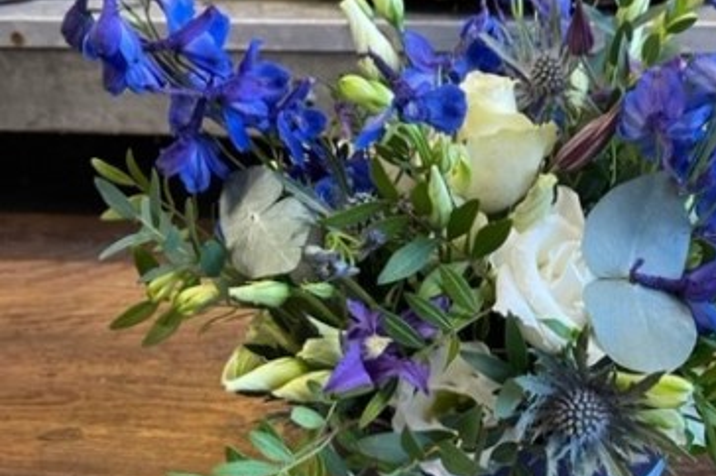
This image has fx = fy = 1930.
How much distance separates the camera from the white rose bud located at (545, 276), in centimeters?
About 86.2cm from the camera.

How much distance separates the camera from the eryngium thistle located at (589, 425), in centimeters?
About 85.2cm from the camera.

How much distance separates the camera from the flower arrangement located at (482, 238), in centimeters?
About 84.7cm from the camera.

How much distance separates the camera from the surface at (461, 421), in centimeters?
About 87.6cm from the camera.

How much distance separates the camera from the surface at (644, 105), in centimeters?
About 80.9cm from the camera.

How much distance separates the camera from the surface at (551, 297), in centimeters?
About 85.6cm from the camera.

